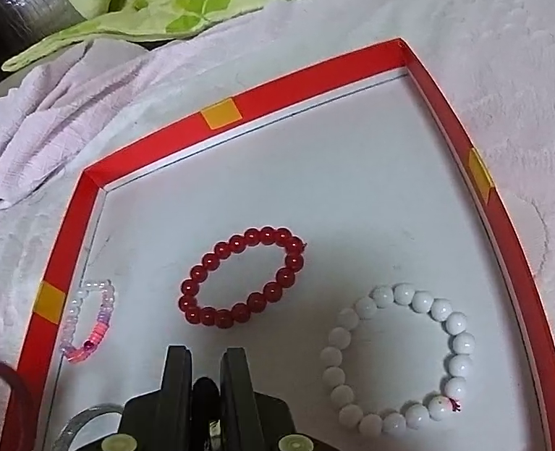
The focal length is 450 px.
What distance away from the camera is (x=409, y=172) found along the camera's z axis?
23.7 cm

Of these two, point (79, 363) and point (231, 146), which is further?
point (231, 146)

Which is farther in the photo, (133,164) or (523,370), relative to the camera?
(133,164)

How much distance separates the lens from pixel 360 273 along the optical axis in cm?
21.1

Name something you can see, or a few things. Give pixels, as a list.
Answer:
- white bead bracelet (398,358)
- red bead bracelet (243,276)

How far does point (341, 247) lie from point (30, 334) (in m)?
0.196

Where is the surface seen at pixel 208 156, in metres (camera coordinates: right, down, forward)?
(-0.049, -0.050, 0.317)

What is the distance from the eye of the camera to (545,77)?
0.249 m

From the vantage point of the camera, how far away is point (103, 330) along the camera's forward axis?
0.251 m

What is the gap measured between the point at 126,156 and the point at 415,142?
0.712ft

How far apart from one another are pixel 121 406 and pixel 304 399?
0.333 ft

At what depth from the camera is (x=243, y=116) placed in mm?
312

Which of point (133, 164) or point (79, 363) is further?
point (133, 164)

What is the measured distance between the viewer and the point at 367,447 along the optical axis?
0.159 m

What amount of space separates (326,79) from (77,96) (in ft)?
1.080

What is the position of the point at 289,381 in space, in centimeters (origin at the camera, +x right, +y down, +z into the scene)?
(0.7, 6.9, 19.0)

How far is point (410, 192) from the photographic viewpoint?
22.8cm

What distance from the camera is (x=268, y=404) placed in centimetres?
9.7
